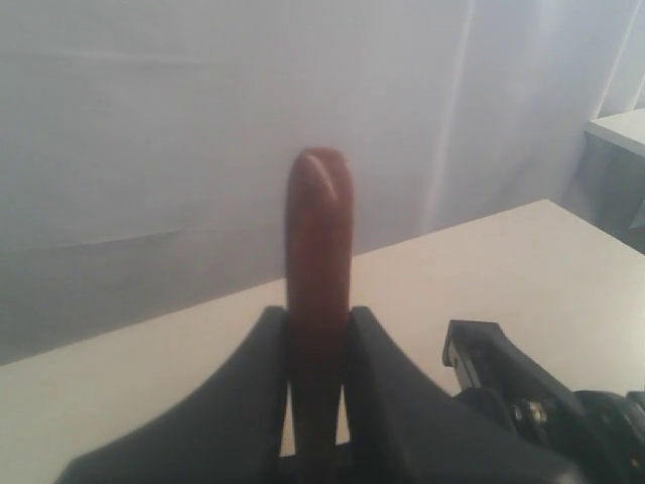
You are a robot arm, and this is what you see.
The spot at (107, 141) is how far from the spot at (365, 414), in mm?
689
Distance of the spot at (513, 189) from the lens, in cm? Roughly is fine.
114
